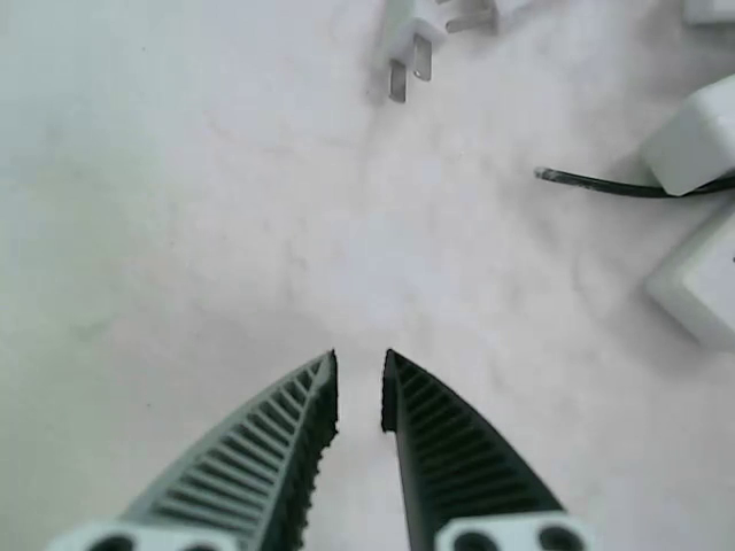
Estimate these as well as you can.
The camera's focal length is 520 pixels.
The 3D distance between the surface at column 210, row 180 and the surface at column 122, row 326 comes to 5.7 centimetres.
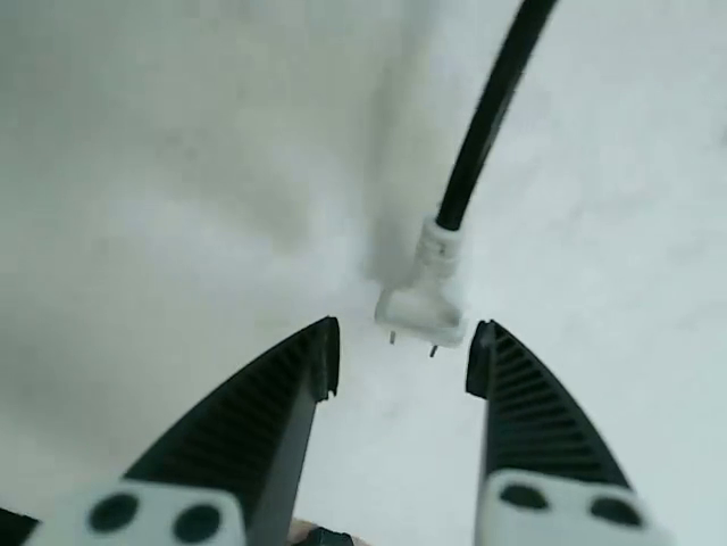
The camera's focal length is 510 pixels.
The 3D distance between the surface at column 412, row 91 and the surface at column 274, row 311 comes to 7.3 centimetres.
